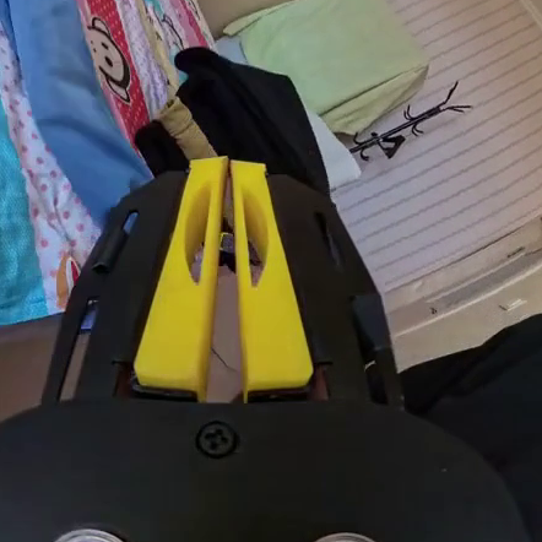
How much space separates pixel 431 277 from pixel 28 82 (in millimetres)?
2760

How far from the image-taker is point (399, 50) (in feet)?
7.025

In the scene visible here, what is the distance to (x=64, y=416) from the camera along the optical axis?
0.055 meters

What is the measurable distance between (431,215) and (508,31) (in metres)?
1.848

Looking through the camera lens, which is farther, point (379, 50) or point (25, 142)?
point (379, 50)

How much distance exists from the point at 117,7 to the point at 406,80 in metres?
2.221

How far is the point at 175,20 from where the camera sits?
3.271 feet

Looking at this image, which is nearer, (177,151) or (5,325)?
(5,325)

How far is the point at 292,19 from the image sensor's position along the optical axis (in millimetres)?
2170

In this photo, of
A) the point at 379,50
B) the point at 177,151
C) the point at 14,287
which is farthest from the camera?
the point at 379,50

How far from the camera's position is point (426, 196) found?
2531 mm

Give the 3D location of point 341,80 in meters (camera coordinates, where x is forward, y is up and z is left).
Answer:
(2.198, 1.330, -0.541)

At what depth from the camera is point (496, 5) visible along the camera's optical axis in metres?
2.135

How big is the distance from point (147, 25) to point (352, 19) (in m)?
2.114

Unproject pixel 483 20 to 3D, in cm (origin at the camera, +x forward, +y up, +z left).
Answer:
(219.5, 202.7, -200.1)

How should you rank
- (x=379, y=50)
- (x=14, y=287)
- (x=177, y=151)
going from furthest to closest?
(x=379, y=50) > (x=177, y=151) > (x=14, y=287)

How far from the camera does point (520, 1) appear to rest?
6.762ft

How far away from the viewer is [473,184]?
2420mm

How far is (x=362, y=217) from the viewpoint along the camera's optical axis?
2.677 metres

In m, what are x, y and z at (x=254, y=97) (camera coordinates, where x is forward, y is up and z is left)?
(0.577, 0.315, 0.027)

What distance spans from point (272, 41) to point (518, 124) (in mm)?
2136
